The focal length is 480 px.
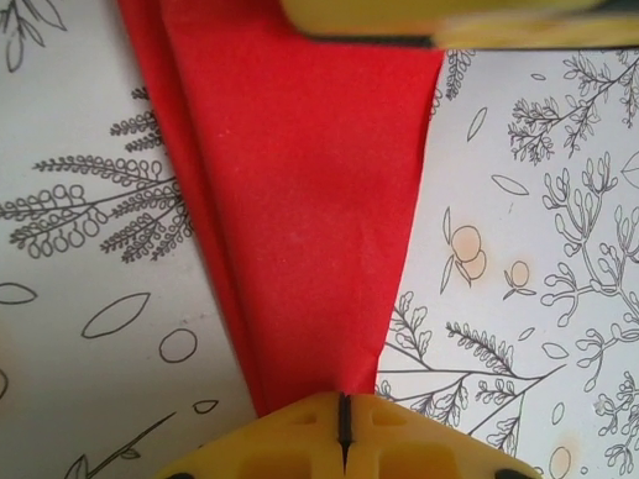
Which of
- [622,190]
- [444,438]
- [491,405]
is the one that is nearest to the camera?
[444,438]

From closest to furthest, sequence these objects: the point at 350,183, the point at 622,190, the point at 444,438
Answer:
the point at 444,438
the point at 350,183
the point at 622,190

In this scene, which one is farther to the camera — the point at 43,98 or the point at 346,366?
the point at 346,366

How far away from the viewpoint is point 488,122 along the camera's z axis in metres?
0.12

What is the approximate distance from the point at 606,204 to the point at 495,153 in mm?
49

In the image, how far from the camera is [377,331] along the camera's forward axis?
0.10 meters

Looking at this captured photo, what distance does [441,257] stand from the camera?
0.362 feet

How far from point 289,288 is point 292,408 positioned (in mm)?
21

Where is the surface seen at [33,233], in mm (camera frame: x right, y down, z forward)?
(-43, -1, 73)

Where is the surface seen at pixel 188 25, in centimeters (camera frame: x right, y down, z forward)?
(-2.1, -3.5, 7.8)

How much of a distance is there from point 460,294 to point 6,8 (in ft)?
0.33

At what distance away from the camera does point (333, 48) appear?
91 mm

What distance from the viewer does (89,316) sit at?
76 mm

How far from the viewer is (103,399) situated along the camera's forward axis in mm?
77

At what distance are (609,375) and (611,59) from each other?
3.81 inches

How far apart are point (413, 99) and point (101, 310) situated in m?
0.07

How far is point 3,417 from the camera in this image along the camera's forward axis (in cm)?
7.0

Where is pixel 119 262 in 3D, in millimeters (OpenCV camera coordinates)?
(-32, 4, 78)

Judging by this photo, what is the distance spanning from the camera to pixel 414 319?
0.349 ft

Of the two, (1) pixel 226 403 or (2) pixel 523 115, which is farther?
(2) pixel 523 115

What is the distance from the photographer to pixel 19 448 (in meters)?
0.07
